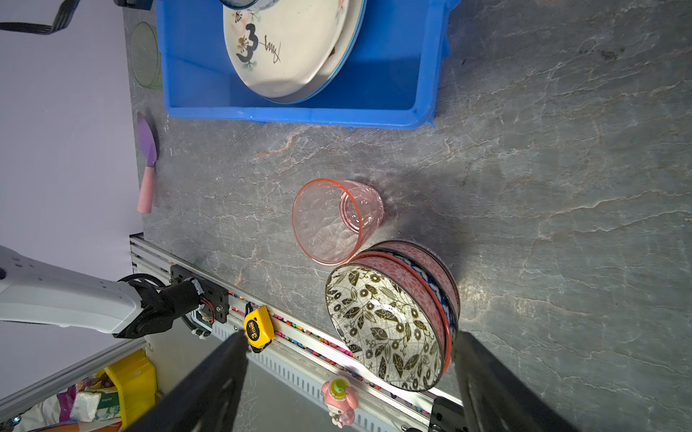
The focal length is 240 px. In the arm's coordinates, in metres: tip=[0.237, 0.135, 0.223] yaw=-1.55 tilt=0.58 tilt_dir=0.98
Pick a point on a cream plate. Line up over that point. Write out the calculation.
Cream plate: at (282, 39)
Where the gripper would land: (434, 229)
Error right in the image ~ -0.186 m
Error up in the image ~ 0.214 m
Image right, in the arm's axes = (cos(yaw), sin(yaw)) = (cos(-1.55), sin(-1.55)) = (0.021, -1.000)
Image up, in the arm's axes = (-sin(yaw), cos(yaw)) = (1.000, 0.021)
Move = error right * image right + error up * image up = -0.186 * (0.021, -1.000) + 0.214 * (1.000, 0.021) = (0.210, 0.190) m
Target = tip + move = (0.237, 0.135) + (0.210, 0.190) = (0.447, 0.325) m
Length of the move = sqrt(0.210**2 + 0.190**2) = 0.283 m
Already lined up (within 0.02 m)? 0.283 >= 0.02, so no
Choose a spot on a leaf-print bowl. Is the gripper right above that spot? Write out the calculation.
Leaf-print bowl: at (383, 324)
Where the gripper would land: (434, 229)
Error right in the image ~ -0.038 m
Error up in the image ~ -0.089 m
Image right, in the arm's axes = (cos(yaw), sin(yaw)) = (cos(-1.55), sin(-1.55)) = (0.021, -1.000)
Image up, in the arm's axes = (-sin(yaw), cos(yaw)) = (1.000, 0.021)
Move = error right * image right + error up * image up = -0.038 * (0.021, -1.000) + (-0.089) * (1.000, 0.021) = (-0.090, 0.036) m
Target = tip + move = (0.237, 0.135) + (-0.090, 0.036) = (0.147, 0.171) m
Length of the move = sqrt((-0.090)**2 + 0.036**2) = 0.097 m
Lined up (within 0.02 m)? 0.097 >= 0.02, so no
